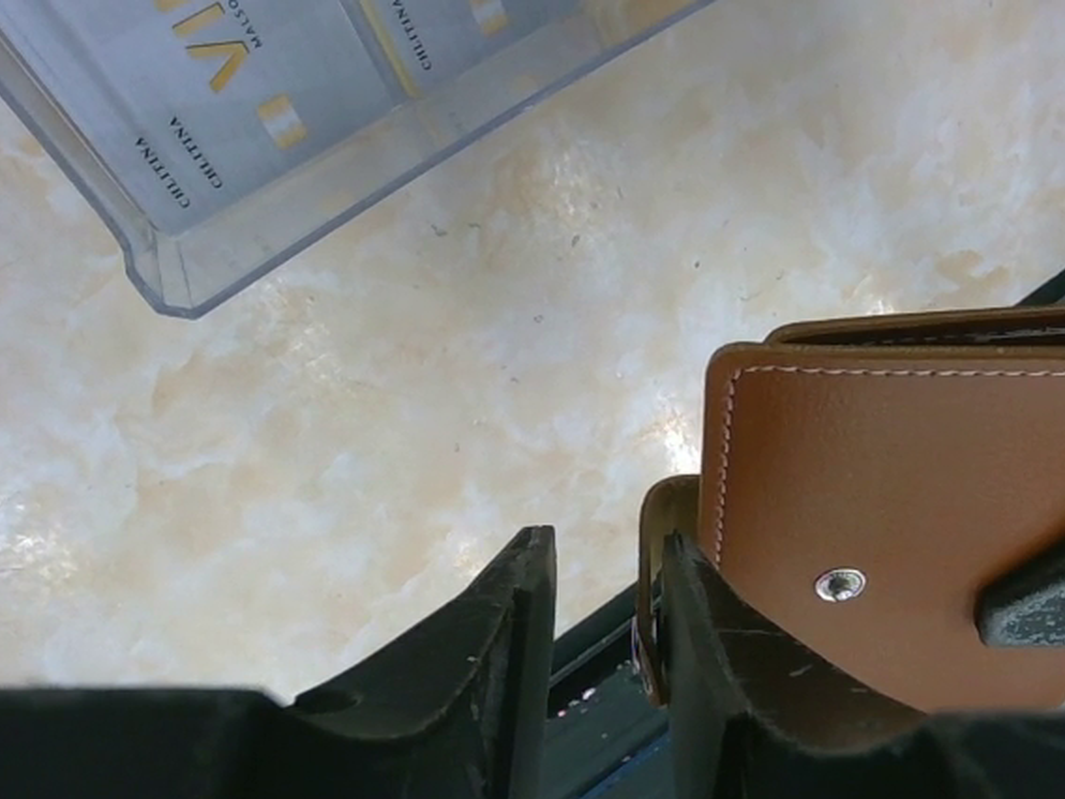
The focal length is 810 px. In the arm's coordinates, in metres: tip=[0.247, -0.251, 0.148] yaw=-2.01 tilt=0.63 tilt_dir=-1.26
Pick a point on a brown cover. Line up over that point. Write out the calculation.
Brown cover: pixel (934, 436)
Spot straight below the gripper: (402, 344)
Offset right in the image ≈ 0.032 m
Offset up in the image ≈ 0.034 m (measured in the arm's xy plane; from this camera angle, the point appears below the landing spot)
Image right, in the arm's axes = (cos(yaw), sin(yaw)) = (cos(-2.01), sin(-2.01)) = (-0.425, -0.905)
Image up, in the arm's axes = (-sin(yaw), cos(yaw)) = (0.905, -0.425)
Move = offset right × image right + offset up × image up = 0.032 × (-0.425, -0.905) + 0.034 × (0.905, -0.425) = (0.017, -0.043) m
New position = tip + move = (0.247, -0.251) + (0.017, -0.043) = (0.264, -0.294) m
Distance to move = √(0.017² + (-0.043)²) = 0.046 m
Lined up before the move (within 0.02 m)? 0.046 ≥ 0.02, so no
